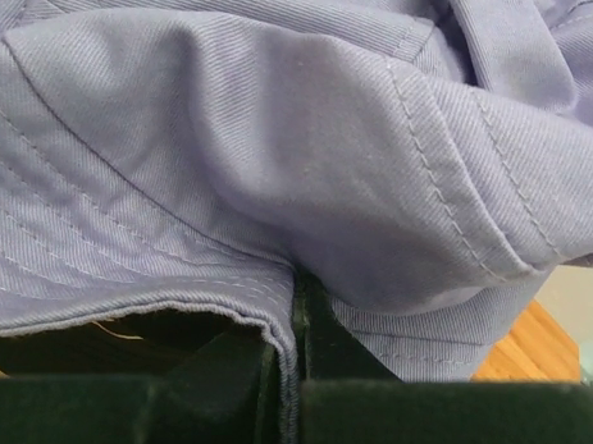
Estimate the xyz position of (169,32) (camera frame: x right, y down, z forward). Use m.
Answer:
(-0.029, -0.043, 0.126)

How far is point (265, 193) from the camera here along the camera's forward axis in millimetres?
127

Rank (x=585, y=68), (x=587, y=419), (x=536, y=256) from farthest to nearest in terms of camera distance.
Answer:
(x=585, y=68) > (x=536, y=256) > (x=587, y=419)

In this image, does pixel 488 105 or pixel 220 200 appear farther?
pixel 220 200

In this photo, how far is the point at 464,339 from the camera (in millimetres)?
151

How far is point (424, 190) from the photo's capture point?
0.104 meters

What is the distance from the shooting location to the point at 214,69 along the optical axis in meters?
0.126

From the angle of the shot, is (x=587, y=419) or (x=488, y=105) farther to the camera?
(x=488, y=105)

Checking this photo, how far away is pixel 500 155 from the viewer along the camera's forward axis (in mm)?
101

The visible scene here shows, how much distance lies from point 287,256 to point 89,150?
5.3 centimetres

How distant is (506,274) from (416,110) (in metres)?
0.038

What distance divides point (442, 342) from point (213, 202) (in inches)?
2.85

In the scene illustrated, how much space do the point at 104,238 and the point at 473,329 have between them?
99mm

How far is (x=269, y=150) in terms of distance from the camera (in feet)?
0.411

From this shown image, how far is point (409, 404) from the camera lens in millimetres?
33

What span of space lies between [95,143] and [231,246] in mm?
39

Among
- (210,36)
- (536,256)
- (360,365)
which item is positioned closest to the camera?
(360,365)

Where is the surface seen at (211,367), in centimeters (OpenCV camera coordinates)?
(-1.3, 2.2, 8.4)

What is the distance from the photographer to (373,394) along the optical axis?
0.034 m

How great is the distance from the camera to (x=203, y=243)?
0.444 feet

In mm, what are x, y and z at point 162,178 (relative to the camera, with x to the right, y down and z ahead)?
(-32, -10, 133)

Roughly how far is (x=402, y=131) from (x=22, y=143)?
8.3 cm

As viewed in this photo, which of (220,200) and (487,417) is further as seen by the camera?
(220,200)
